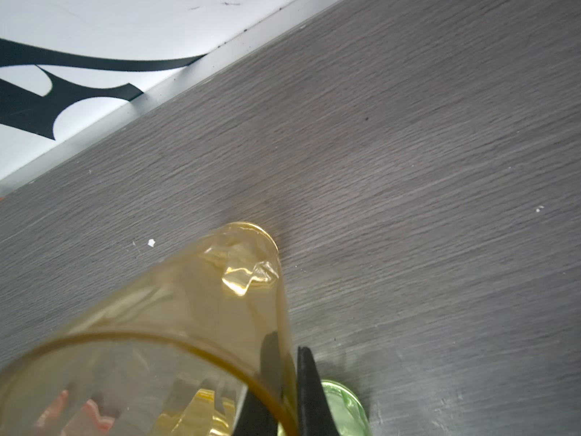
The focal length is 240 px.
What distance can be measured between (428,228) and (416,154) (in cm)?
5.2

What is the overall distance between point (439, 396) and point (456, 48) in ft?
0.776

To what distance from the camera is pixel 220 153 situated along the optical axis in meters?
0.219

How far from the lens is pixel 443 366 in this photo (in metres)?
0.173

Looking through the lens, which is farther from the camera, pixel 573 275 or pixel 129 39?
pixel 129 39

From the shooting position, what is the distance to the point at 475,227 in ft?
0.554

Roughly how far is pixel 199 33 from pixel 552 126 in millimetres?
281

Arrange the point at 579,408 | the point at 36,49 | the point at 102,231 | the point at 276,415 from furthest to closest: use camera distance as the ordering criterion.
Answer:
the point at 102,231 > the point at 36,49 > the point at 579,408 > the point at 276,415

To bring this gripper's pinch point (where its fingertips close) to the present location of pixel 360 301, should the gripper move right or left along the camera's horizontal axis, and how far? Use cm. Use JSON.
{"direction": "right", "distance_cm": 5.3}

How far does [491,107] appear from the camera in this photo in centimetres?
16.7

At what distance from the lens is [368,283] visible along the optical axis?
0.611 ft

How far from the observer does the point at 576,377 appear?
0.153 metres

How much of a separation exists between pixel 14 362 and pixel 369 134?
438 mm

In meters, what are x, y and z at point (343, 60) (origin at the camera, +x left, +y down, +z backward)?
(-0.042, -0.117, -0.194)

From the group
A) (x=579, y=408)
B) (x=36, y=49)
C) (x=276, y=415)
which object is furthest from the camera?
(x=36, y=49)

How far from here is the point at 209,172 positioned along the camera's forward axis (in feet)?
0.729

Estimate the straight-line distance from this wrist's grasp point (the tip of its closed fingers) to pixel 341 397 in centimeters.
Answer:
12.7

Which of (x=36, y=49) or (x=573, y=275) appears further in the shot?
(x=36, y=49)

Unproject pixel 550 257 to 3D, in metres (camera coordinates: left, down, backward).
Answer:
(-0.174, 0.025, -0.158)

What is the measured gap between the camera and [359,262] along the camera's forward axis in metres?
0.188

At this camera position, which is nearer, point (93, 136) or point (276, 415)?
point (276, 415)

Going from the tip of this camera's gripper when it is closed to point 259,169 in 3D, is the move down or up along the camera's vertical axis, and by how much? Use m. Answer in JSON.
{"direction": "up", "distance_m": 0.089}

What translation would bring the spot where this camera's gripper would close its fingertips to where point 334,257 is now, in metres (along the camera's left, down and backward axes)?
(-0.034, -0.021, -0.099)

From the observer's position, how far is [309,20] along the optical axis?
0.667 feet

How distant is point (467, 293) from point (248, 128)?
0.208 metres

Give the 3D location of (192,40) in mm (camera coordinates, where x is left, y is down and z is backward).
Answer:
(89, -151, -226)

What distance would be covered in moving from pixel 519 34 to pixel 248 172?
215 millimetres
